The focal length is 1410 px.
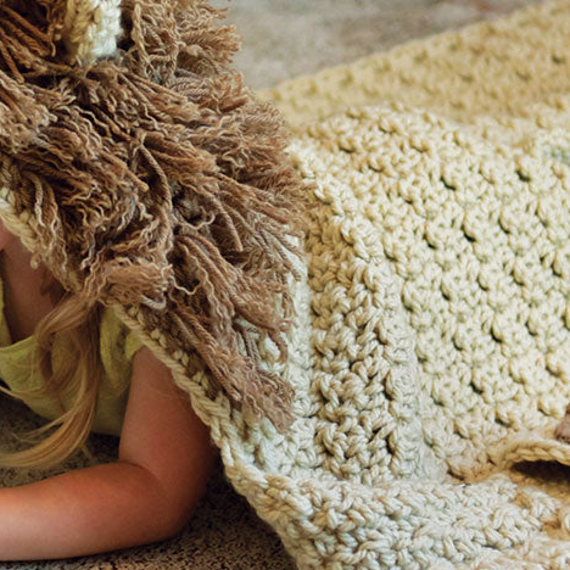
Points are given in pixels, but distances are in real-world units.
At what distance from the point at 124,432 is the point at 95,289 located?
0.18 meters

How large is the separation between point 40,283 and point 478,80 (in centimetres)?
71

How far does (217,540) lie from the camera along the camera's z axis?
103 centimetres

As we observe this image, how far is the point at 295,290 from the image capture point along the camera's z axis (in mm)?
974

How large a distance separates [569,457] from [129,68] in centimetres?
41

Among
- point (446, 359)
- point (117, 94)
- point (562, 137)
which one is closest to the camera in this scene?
point (117, 94)

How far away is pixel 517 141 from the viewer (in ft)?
4.01

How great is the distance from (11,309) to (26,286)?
32 mm

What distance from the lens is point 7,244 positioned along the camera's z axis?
1.04 m

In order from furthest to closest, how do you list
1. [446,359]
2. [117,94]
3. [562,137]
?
[562,137] > [446,359] > [117,94]

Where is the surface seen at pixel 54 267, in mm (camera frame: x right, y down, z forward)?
(-144, -11, 875)

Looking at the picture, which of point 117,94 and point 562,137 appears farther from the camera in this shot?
point 562,137

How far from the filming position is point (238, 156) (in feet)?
2.95

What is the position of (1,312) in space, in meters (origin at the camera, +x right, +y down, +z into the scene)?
(-0.22, 0.02, 1.09)

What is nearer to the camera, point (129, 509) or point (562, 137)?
point (129, 509)

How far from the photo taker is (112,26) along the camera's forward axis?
0.82 metres

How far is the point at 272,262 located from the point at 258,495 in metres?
0.15

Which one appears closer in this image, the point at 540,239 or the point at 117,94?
the point at 117,94

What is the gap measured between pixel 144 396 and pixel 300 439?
0.12 meters

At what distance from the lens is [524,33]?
1.69m

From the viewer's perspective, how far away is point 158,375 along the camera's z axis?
983 mm

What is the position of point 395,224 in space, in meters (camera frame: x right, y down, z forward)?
(0.08, -0.04, 1.04)

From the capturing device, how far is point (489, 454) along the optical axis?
41.4 inches
